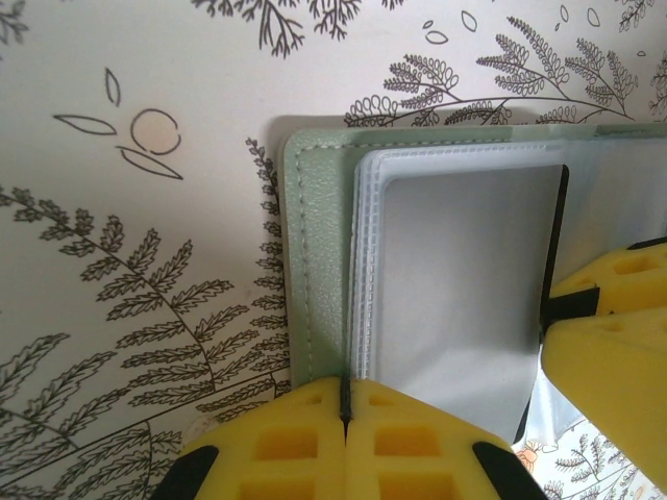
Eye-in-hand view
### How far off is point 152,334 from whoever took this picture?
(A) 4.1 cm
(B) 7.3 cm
(B)

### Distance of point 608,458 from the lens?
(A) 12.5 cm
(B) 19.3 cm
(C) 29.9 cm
(B)

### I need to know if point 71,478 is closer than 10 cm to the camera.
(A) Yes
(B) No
(A)

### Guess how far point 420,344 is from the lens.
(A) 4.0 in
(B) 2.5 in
(A)

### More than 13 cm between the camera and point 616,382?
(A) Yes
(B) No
(B)

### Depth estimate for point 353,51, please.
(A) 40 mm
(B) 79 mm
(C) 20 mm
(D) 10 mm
(B)

